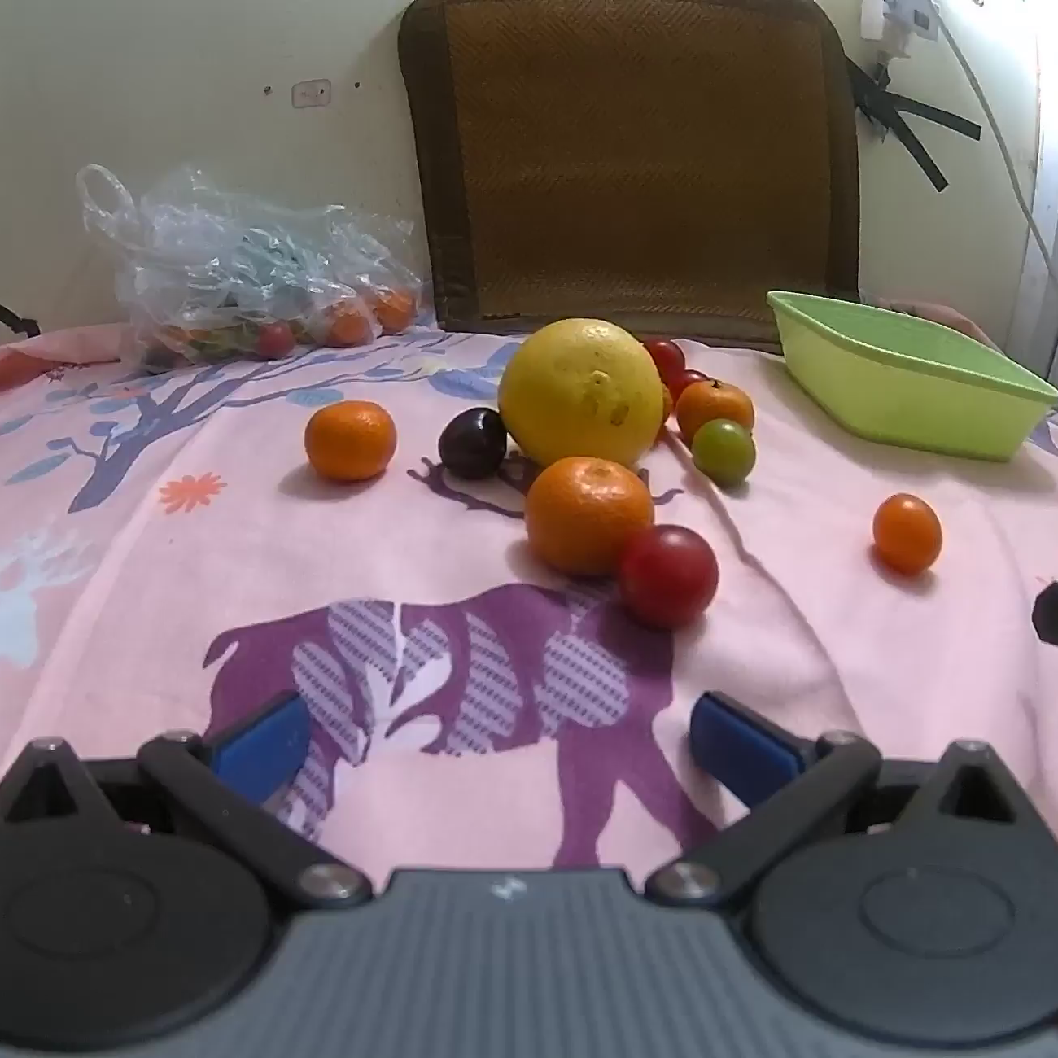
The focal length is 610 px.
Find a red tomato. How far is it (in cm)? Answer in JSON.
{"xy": [669, 574], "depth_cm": 16.0}
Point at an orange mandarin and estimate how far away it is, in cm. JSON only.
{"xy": [588, 513], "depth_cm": 17.8}
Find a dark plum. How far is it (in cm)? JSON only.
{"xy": [472, 443], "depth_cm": 23.5}
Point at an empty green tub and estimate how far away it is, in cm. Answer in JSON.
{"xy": [909, 382], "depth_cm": 24.7}
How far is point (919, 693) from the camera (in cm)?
14.5
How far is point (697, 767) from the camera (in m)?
0.136
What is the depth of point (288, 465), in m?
0.255
